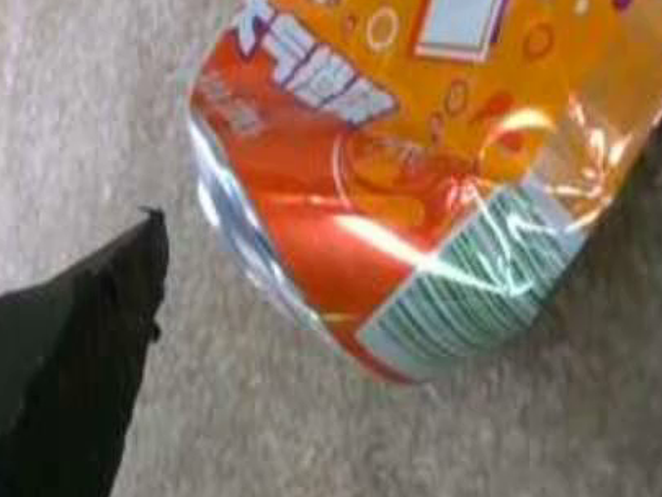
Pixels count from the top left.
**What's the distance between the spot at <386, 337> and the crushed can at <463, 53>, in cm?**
3.9

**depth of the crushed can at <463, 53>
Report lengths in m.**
0.136

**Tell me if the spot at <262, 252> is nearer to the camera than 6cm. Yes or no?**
No.

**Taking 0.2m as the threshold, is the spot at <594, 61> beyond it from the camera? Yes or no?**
No.

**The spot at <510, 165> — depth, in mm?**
122

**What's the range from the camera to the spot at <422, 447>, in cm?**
16.7

